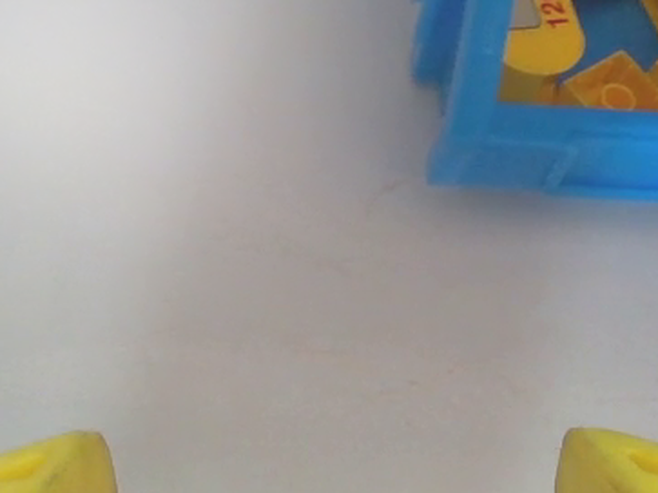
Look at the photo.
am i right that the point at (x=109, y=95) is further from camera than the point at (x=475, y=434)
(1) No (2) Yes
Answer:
(2) Yes
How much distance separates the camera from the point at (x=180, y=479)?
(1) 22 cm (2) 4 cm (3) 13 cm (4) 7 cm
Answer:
(1) 22 cm
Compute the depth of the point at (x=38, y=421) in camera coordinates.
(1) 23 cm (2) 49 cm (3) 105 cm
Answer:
(1) 23 cm
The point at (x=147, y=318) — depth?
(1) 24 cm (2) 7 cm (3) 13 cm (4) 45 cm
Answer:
(1) 24 cm
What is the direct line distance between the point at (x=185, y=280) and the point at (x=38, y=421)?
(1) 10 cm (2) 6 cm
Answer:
(2) 6 cm
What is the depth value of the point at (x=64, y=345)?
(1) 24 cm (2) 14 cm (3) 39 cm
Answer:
(1) 24 cm
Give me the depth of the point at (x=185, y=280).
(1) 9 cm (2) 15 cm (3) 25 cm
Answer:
(3) 25 cm
